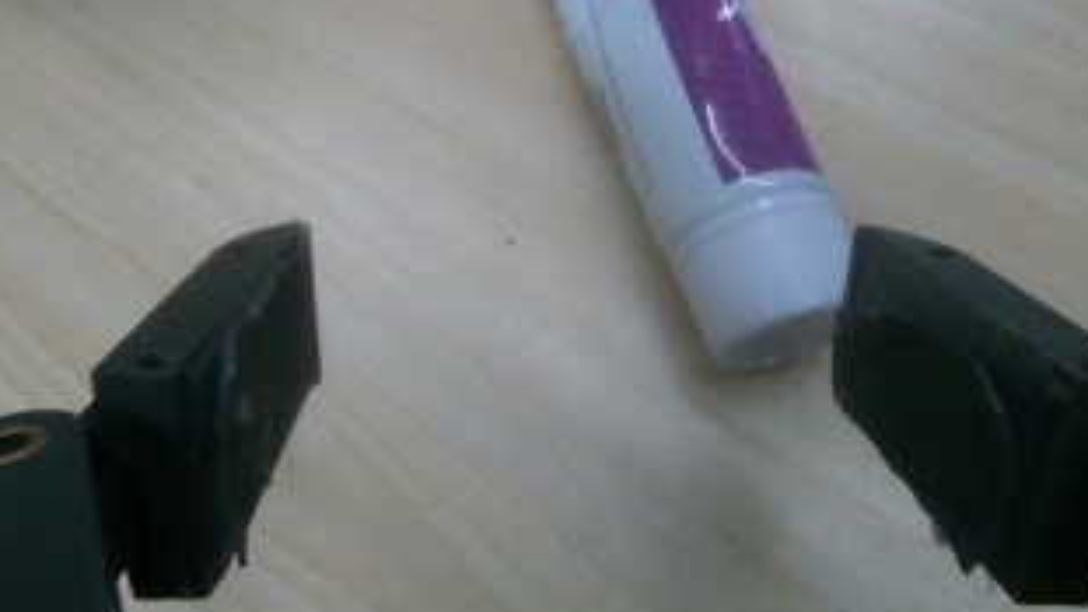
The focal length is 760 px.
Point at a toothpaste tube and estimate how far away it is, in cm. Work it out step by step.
Location: (652, 15)
Edges: (598, 102), (754, 31)
Span in the image = √((754 − 598)² + (102 − 31)²) = 171 px
Actual span ≈ 3.0 cm
Distance = focal length × actual span ÷ span in the image = 760 × 3.0 ÷ 171 = 13.3 cm
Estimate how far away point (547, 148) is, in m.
0.160
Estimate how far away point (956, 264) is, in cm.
7.9
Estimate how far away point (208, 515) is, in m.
0.066
